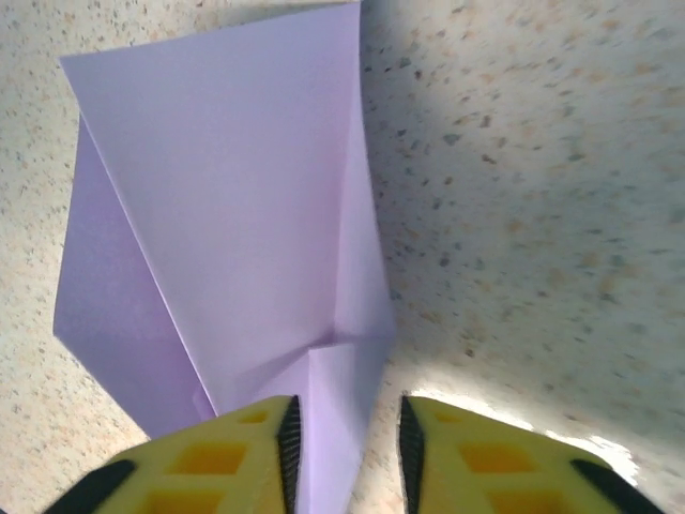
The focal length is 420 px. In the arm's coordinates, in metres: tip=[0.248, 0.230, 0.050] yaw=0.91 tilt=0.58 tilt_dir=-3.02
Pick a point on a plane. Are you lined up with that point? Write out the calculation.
Plane: at (246, 214)
Spot straight below the gripper: (404, 366)
Error right in the image ≈ -0.038 m
Error up in the image ≈ 0.047 m
Image right, in the arm's axes = (cos(yaw), sin(yaw)) = (cos(0.91), sin(0.91)) = (0.614, 0.790)
Image up, in the arm's axes = (-sin(yaw), cos(yaw)) = (-0.790, 0.614)
Move = error right * image right + error up * image up = -0.038 * (0.614, 0.790) + 0.047 * (-0.790, 0.614) = (-0.060, -0.001) m
New position = tip + move = (0.248, 0.230) + (-0.060, -0.001) = (0.188, 0.229) m
Length of the move = sqrt((-0.060)^2 + (-0.001)^2) = 0.060 m
Lined up (within 0.02 m)? 0.060 >= 0.02, so no
